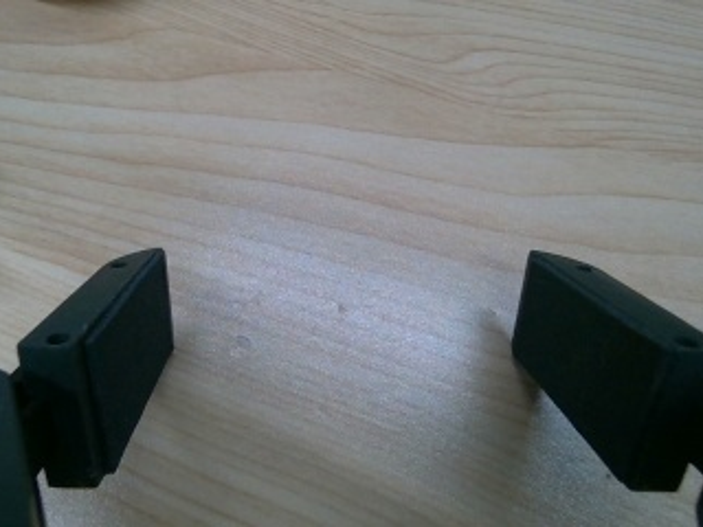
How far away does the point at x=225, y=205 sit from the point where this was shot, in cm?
11.5 cm
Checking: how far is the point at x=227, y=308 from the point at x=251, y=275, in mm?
9 mm
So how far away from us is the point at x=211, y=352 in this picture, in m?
0.098 m
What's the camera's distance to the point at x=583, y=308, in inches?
3.0 in
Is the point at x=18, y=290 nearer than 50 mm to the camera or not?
Nope
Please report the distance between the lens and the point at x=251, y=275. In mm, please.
107 mm
